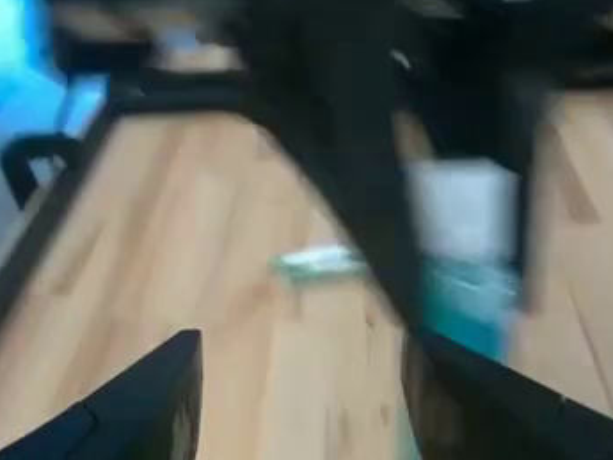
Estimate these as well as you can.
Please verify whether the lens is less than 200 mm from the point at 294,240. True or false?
False.
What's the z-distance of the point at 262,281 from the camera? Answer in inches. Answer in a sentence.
In camera coordinates, the point at 262,281 has a depth of 18.7 in.
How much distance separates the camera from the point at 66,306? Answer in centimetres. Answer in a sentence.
The point at 66,306 is at a depth of 46.9 cm.
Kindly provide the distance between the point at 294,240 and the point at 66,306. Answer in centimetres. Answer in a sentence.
The 3D distance between the point at 294,240 and the point at 66,306 comes to 20.3 cm.
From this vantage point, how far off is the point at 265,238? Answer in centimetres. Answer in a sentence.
In camera coordinates, the point at 265,238 has a depth of 51.5 cm.
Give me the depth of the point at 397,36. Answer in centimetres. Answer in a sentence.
Measured from the camera, the point at 397,36 is 12.9 cm away.
